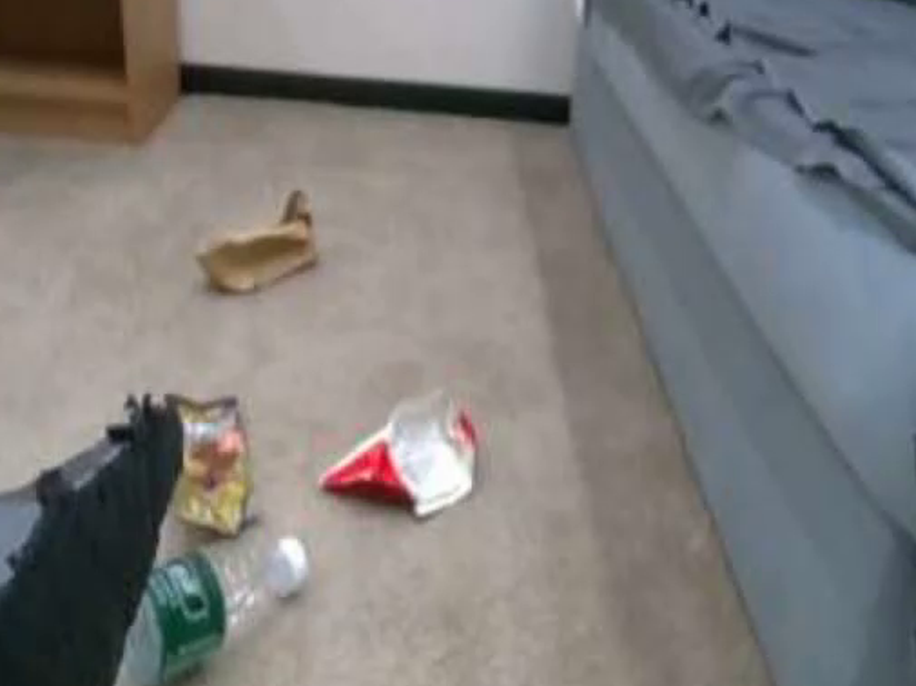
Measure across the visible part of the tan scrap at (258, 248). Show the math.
Real size ≈ 16.1 cm
Edge pixels: (205, 274), (313, 223)
Size in the image = √((313 − 205)² + (274 − 223)²) = 119 px
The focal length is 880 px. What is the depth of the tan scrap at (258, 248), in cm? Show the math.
Distance = focal length × real size / size in the image = 880 × 16.1 / 119 = 119.1 cm
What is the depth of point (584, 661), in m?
0.711
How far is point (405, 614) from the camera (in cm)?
73.4
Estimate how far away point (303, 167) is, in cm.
154.1
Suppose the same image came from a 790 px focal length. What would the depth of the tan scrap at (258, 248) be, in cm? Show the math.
Distance = focal length × real size / size in the image = 790 × 16.1 / 119 = 106.9 cm
